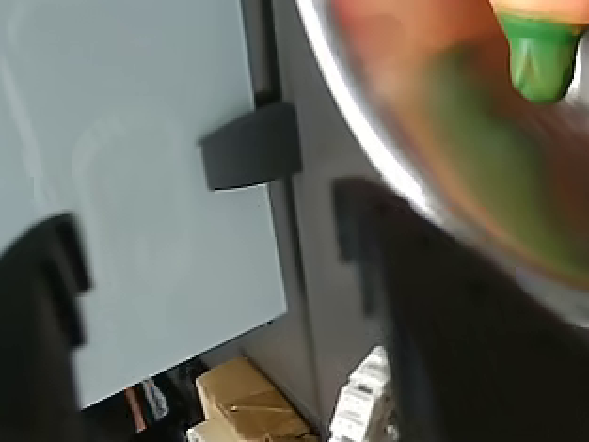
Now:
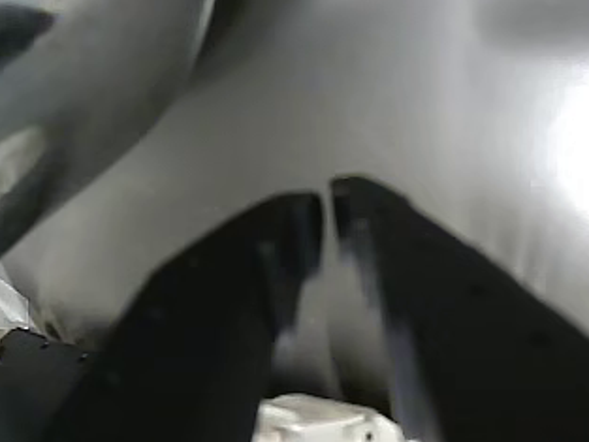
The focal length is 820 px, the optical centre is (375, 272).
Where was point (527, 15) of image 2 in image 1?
out of view
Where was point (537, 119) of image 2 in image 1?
out of view
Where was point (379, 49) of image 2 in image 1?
out of view
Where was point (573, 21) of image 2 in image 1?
out of view
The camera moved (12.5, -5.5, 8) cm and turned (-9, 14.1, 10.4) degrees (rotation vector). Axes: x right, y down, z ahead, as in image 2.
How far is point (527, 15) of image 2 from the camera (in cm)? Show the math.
Match in image 1: out of view, so can't triangulate
Estimated depth: about 12.7 cm
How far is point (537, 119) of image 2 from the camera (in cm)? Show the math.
Match in image 1: out of view, so can't triangulate
Estimated depth: about 13.9 cm
